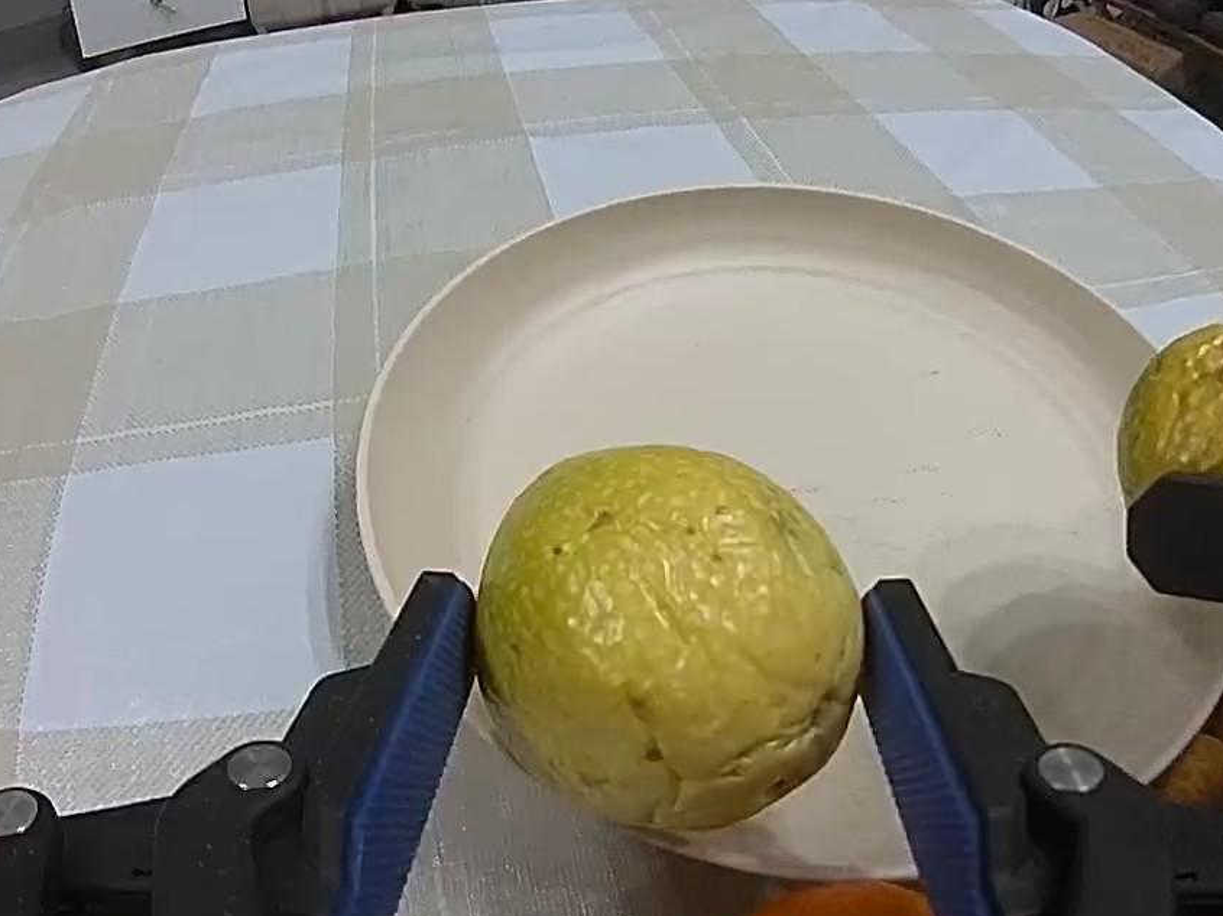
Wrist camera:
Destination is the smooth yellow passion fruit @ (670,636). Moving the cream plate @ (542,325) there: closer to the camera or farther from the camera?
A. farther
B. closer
B
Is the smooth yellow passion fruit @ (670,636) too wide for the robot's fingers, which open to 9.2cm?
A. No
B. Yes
A
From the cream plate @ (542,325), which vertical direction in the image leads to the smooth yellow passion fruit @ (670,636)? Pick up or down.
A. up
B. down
B
